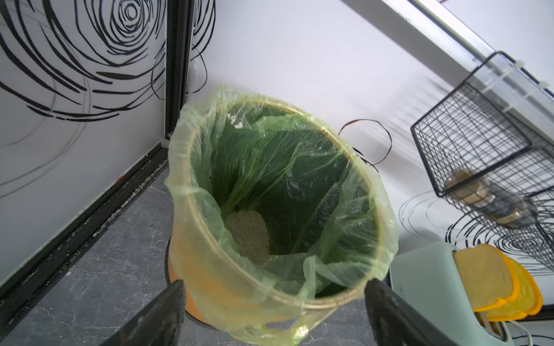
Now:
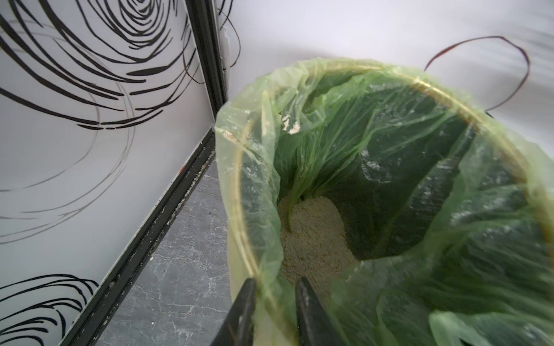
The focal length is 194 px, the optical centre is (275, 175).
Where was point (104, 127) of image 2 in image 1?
[54, 115]
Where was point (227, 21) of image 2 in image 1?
[199, 56]
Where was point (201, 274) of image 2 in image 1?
[134, 291]
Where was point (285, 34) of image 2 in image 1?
[248, 81]
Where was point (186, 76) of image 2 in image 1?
[150, 89]
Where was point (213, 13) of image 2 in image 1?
[189, 45]
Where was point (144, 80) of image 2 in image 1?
[111, 83]
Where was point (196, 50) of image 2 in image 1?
[164, 70]
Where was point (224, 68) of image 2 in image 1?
[187, 92]
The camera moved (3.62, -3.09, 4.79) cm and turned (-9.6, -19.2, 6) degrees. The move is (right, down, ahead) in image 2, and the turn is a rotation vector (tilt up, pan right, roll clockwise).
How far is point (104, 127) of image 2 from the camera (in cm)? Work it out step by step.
In image 1: (54, 115)
Lens distortion: small
Corrected for the turn = (54, 115) rotated by (9.6, 19.2, -6) degrees = (154, 114)
Disparity in x = 154 − 104 = 50 px
Pixels from centre = 154 − 275 = -121 px
Depth = (focal length × move right − pixels from centre × move ahead) ÷ disparity = (194 × 3.62 − (-121) × 4.79) ÷ 50 = (702.28 − (-579.59)) ÷ 50 = 1281.87 ÷ 50 = 25.6 cm
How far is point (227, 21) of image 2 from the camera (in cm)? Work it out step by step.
In image 1: (199, 56)
Lens distortion: small, but non-square pixels can throw off triangulation
Depth by eye ≈ 35.3 cm
